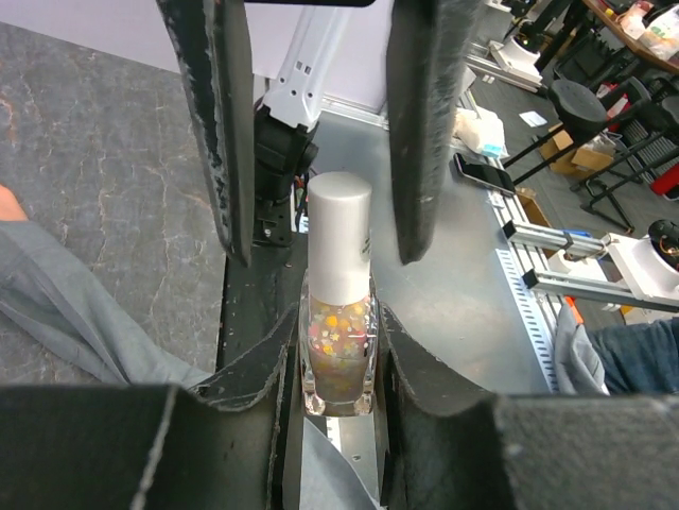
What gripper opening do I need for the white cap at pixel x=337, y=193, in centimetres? 1.5 cm
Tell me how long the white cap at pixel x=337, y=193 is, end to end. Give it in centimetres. 3.3 cm
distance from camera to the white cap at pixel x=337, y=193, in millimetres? 93 mm
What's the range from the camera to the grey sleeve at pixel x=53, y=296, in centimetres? 37.6 cm
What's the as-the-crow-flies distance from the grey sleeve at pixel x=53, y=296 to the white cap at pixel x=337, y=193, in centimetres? 39.1 cm
